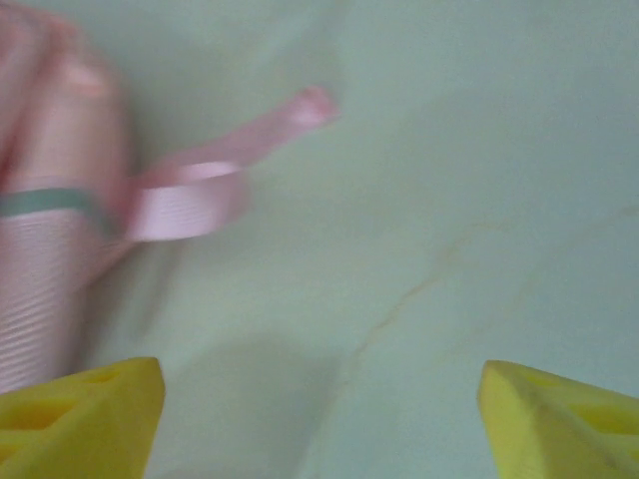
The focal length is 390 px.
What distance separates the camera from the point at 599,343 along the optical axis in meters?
0.210

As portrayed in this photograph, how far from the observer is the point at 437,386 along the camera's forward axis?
205 millimetres

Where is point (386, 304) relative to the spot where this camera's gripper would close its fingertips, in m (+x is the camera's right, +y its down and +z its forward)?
(0.037, 0.002, 0.123)

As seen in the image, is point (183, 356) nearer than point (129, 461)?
No

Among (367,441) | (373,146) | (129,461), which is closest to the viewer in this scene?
(129,461)

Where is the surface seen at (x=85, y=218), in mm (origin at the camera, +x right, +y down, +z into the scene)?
(-112, -10, 188)

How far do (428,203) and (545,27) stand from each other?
162mm

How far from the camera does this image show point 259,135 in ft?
0.810

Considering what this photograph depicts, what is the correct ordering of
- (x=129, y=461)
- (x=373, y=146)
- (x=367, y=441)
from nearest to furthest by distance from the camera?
1. (x=129, y=461)
2. (x=367, y=441)
3. (x=373, y=146)

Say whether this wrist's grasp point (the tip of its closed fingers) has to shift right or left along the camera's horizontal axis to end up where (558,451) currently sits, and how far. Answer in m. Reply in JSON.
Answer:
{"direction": "right", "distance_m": 0.040}

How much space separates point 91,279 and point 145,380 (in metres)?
0.148

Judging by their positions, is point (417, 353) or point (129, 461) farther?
point (417, 353)

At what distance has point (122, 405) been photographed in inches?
3.02

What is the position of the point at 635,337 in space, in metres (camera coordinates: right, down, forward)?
(0.173, 0.053, 0.211)

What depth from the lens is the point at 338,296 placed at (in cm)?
21.8

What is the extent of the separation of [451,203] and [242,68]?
0.163 meters

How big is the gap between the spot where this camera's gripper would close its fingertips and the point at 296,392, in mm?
120

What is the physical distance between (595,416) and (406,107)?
8.53 inches

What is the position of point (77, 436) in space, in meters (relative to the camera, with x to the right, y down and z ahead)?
(-0.039, 0.032, 0.063)

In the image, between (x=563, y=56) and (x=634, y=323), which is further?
(x=563, y=56)

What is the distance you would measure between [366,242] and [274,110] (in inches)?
4.14

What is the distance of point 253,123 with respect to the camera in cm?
24.9

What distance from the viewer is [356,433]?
0.651ft

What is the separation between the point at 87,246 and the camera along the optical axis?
0.189 m

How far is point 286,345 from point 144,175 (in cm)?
12.9

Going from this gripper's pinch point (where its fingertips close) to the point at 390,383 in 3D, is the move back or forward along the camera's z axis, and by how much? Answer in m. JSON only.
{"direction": "forward", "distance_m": 0.111}

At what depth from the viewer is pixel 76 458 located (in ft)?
0.207
